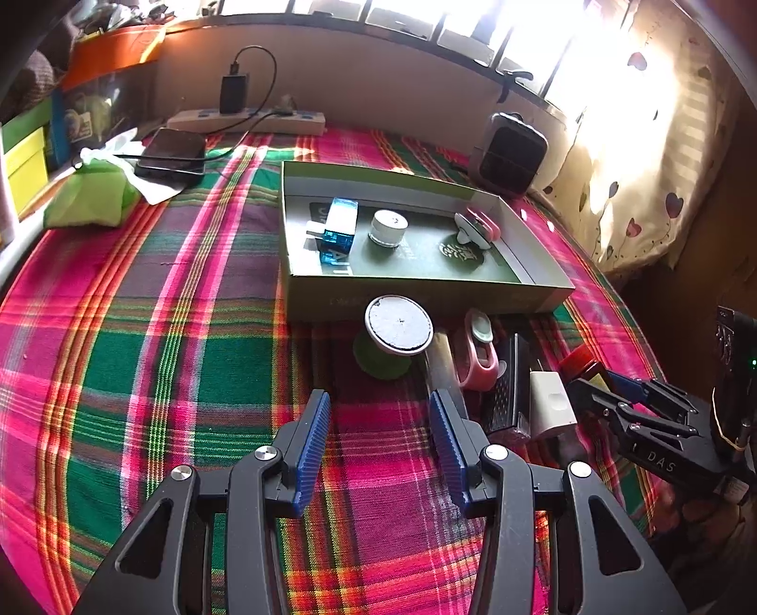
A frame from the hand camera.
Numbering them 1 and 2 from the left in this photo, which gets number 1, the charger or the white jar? the charger
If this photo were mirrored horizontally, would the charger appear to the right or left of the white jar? right
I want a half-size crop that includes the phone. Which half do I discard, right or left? right
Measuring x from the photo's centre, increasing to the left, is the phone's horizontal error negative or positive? positive
